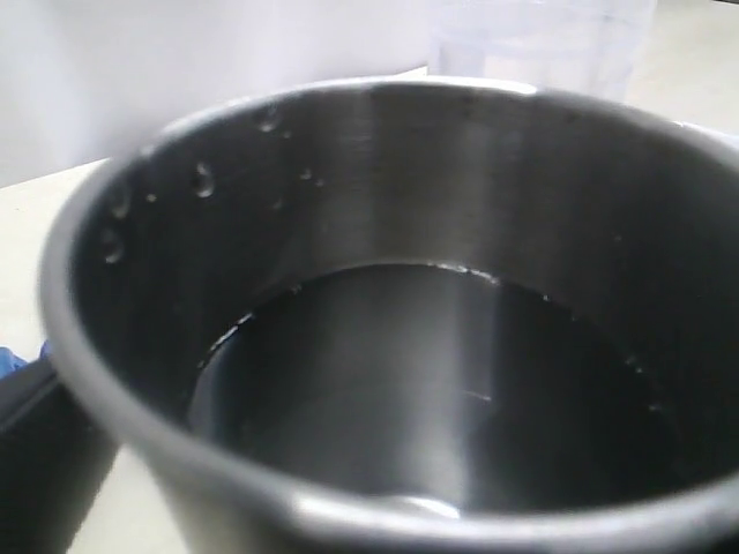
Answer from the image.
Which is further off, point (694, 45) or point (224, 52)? point (694, 45)
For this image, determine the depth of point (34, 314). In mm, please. 270
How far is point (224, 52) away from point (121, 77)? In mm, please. 84
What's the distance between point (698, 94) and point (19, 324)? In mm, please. 548
